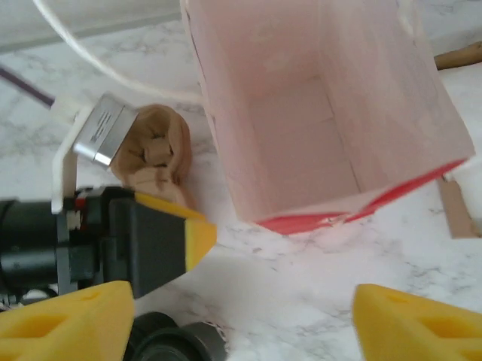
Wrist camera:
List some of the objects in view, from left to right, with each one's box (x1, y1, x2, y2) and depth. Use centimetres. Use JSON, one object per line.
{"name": "brown wooden stick", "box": [435, 41, 482, 70], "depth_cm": 34.0}
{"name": "brown cardboard piece", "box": [437, 177, 482, 238], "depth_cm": 31.6}

